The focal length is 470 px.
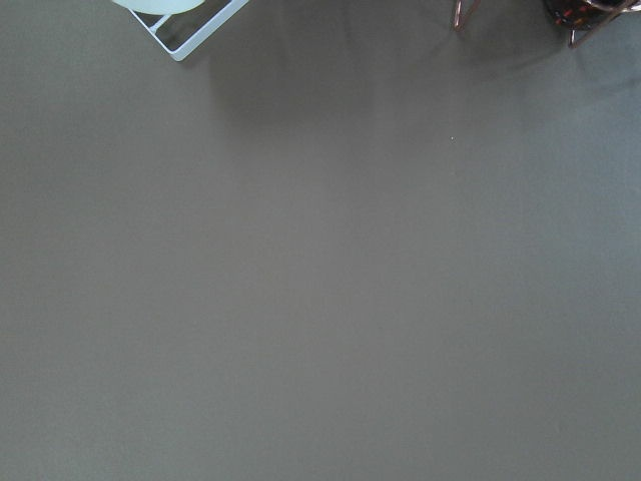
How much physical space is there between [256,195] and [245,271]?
0.057 metres

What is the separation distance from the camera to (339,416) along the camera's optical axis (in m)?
0.349

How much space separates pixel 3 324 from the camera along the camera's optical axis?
0.346 meters

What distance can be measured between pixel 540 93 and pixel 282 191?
21.2 cm

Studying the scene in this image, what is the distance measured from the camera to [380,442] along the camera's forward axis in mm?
348

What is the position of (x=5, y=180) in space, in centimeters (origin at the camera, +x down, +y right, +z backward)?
(-4.7, -23.8, -35.0)

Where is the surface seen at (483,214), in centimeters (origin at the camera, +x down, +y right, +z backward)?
(-2.2, 12.3, -35.5)

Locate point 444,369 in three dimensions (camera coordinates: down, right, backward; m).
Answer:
(0.095, 0.093, -0.351)

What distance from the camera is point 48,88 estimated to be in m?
0.352

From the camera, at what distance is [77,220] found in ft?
1.146

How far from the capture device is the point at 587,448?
0.350 metres

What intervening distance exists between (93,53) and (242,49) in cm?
11.3

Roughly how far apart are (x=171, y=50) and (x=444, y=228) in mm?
244

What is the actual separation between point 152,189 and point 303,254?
4.87 inches

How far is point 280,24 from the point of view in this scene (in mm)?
356

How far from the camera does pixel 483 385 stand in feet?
1.150

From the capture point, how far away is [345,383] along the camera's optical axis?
1.146 ft

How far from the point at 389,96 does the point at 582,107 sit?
149 millimetres
